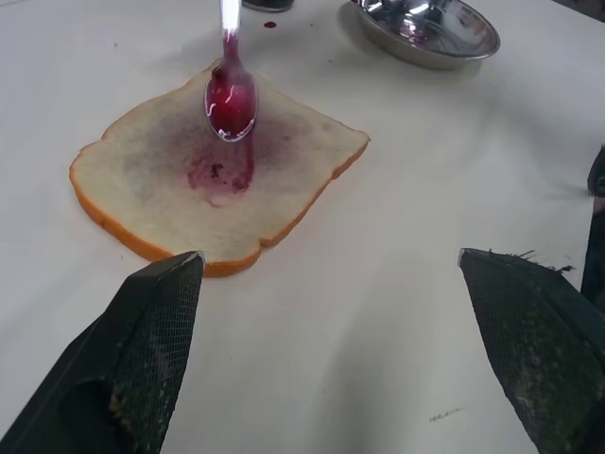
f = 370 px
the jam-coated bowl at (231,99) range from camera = 0.20 meters
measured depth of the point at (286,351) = 0.14 meters
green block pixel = not visible
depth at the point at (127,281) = 0.07 meters
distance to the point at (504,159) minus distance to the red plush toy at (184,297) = no red plush toy in view
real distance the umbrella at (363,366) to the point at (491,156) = no umbrella in view
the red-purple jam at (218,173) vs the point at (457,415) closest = the point at (457,415)
